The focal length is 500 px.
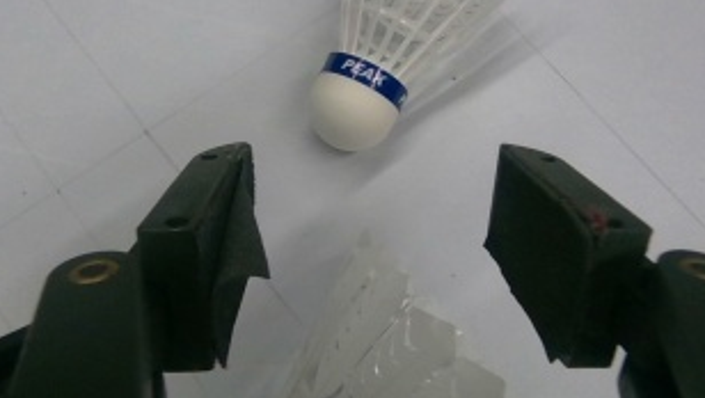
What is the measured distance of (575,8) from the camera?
18.2 cm

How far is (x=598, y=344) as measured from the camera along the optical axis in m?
0.083

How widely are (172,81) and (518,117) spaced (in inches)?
4.45

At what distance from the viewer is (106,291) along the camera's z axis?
0.070m

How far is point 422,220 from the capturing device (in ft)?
0.501

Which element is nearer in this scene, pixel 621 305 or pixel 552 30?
pixel 621 305

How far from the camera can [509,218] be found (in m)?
0.104

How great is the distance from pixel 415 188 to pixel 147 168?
0.267 feet

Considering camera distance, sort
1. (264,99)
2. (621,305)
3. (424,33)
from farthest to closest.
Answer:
(264,99), (424,33), (621,305)

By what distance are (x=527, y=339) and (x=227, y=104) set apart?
116mm

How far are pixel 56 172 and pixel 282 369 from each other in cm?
8.8

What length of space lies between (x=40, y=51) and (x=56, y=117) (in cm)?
2.4

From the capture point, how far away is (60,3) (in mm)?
162

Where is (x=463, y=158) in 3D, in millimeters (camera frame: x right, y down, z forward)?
(36, -13, 160)

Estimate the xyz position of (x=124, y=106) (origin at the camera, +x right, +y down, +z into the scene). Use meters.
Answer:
(-0.071, -0.029, 0.154)

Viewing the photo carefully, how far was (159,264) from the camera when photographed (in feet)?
0.252

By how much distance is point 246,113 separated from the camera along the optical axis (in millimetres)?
157

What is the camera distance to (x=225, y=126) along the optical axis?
15.5cm

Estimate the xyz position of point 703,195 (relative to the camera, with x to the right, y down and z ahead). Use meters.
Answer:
(0.117, -0.001, 0.165)

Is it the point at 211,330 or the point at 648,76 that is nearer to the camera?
the point at 211,330

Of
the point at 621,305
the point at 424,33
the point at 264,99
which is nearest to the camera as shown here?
the point at 621,305

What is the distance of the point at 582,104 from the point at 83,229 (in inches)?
6.45

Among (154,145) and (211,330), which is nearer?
(211,330)
